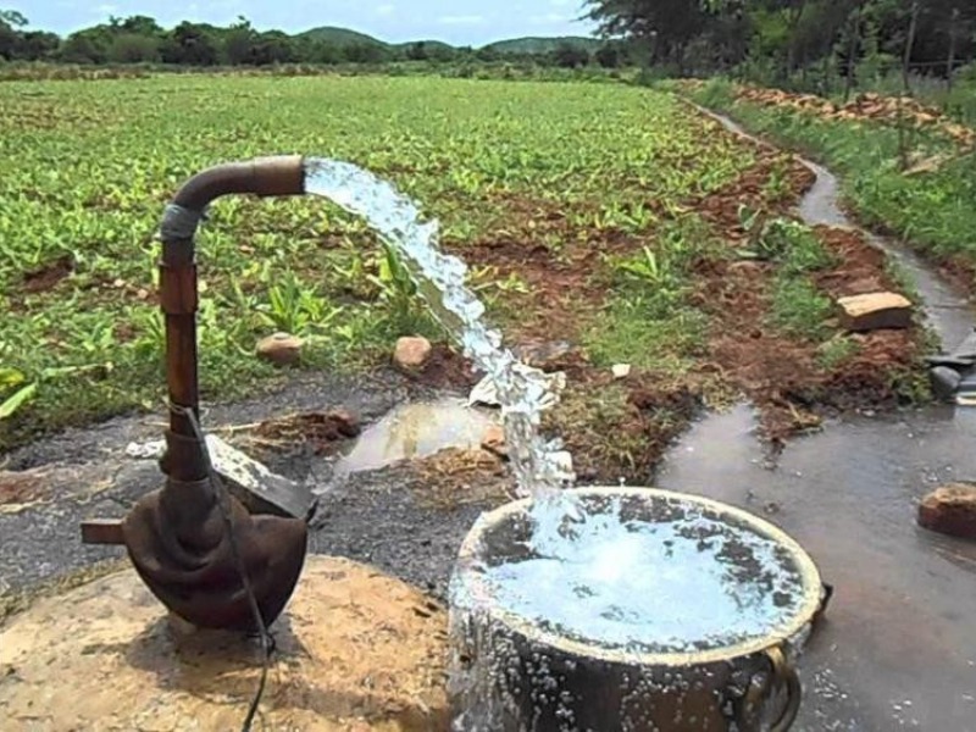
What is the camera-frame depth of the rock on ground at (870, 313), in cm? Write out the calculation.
Opposite edges: (839, 312), (912, 306)
Real size parallel to the image plane ≈ 39.4 cm
Size in the image = √((912 - 839)² + (312 - 306)²) = 73 px
Focal length ≈ 1100 px
Depth = focal length × real size / size in the image = 1100 × 39.4 / 73 = 593.7 cm
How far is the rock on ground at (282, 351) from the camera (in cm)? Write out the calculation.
Opposite edges: (255, 348), (302, 348)
Real size parallel to the image plane ≈ 22.2 cm
Size in the image = 302 - 255 = 47 px
Depth = focal length × real size / size in the image = 1100 × 22.2 / 47 = 519.6 cm
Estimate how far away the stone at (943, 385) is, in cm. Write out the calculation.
Opposite edges: (945, 366), (945, 400)
Real size parallel to the image plane ≈ 16.5 cm
Size in the image = 400 - 366 = 34 px
Depth = focal length × real size / size in the image = 1100 × 16.5 / 34 = 533.8 cm
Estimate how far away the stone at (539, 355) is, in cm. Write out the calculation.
Opposite edges: (514, 350), (571, 349)
Real size parallel to the image plane ≈ 29.2 cm
Size in the image = √((571 - 514)² + (350 - 349)²) = 57 px
Depth = focal length × real size / size in the image = 1100 × 29.2 / 57 = 563.5 cm
